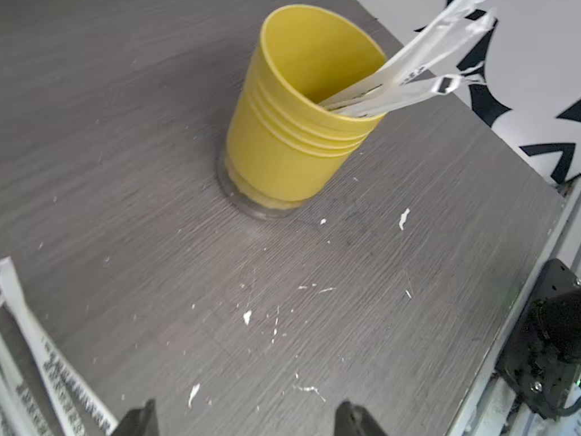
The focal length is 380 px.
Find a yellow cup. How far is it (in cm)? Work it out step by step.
Position in the image: (292, 141)
Endpoints: (240, 96), (365, 137)
Size in the image = √((365 - 240)² + (137 - 96)²) = 132 px
Physical size ≈ 10.2 cm
Distance from the camera = focal length × physical size / size in the image = 380 × 10.2 / 132 = 29.4 cm
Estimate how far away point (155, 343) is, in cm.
30.5
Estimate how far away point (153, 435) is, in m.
0.094
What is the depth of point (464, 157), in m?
0.555
